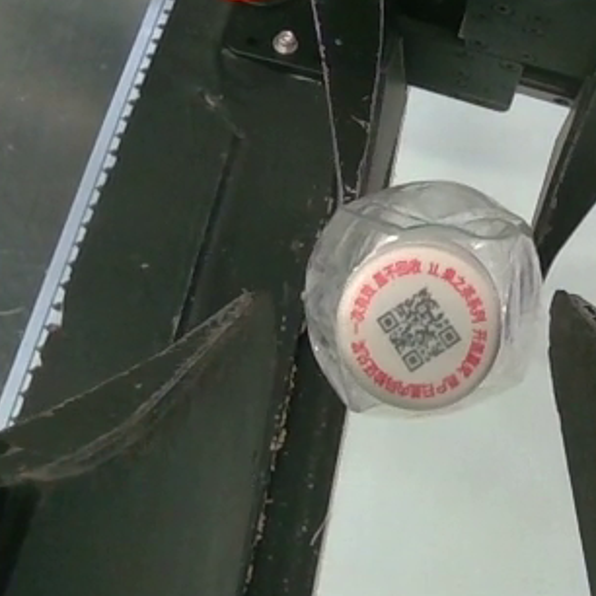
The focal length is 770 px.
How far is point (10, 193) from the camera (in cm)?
39.0
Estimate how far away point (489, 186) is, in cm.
45.8
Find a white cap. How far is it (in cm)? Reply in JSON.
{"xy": [417, 328], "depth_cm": 13.1}
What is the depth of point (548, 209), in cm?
23.3
